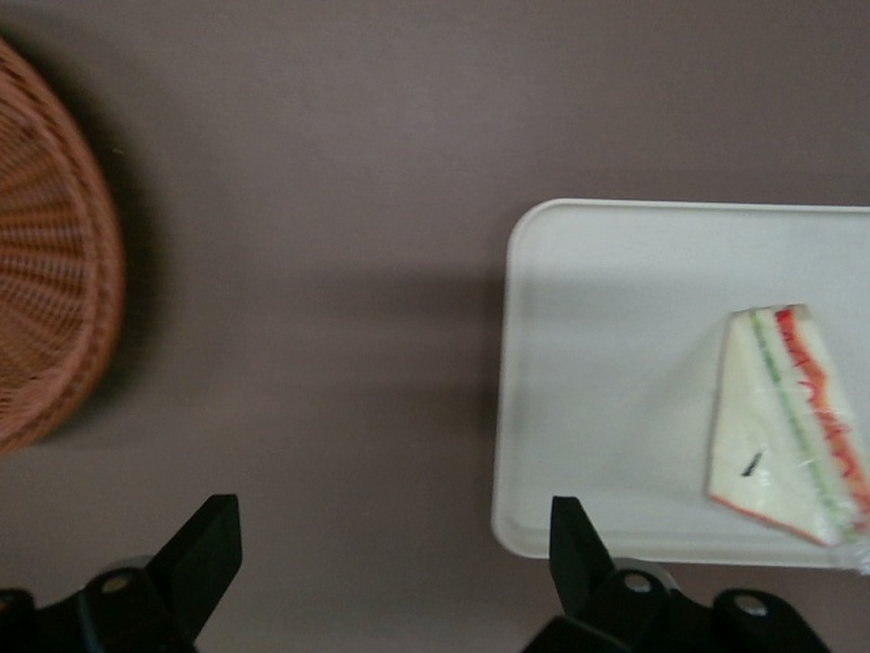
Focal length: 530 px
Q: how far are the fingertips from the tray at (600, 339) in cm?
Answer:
Distance is 24.0 cm.
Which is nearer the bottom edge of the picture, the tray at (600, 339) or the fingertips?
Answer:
The fingertips are closer to the bottom edge than the tray at (600, 339).
